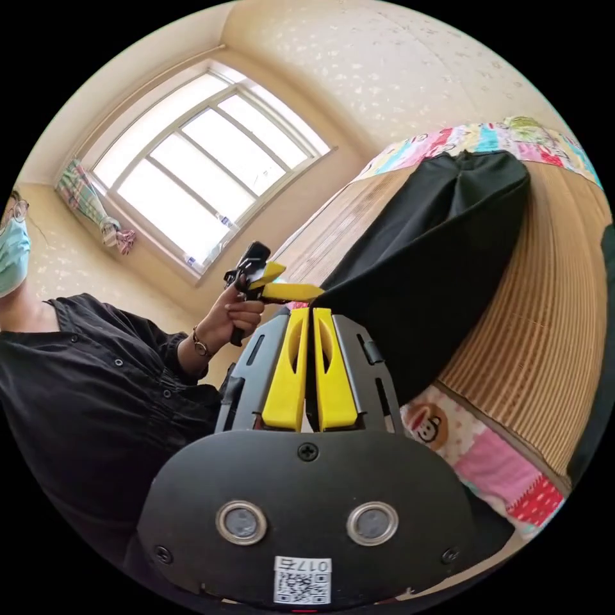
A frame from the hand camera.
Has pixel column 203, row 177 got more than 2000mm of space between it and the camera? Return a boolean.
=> false
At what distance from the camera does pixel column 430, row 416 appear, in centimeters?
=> about 15.2cm
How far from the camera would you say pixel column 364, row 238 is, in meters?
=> about 0.418m
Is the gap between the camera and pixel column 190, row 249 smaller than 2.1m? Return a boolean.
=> true
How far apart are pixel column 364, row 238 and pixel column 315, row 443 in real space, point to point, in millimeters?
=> about 460mm
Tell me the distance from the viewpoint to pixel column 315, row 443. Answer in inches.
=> about 1.8in
